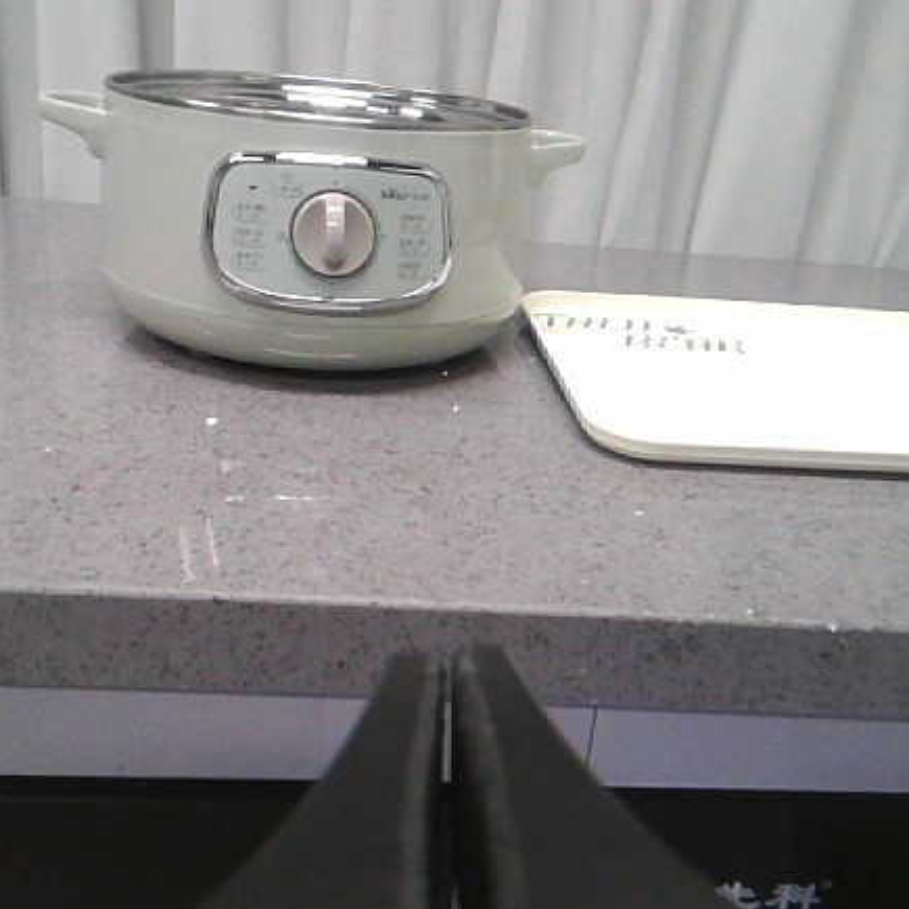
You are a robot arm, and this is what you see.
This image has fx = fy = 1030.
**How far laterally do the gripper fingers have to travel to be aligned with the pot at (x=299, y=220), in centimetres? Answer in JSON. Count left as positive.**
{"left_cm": 5.9}

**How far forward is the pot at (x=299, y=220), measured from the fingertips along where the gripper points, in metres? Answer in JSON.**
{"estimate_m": 0.394}

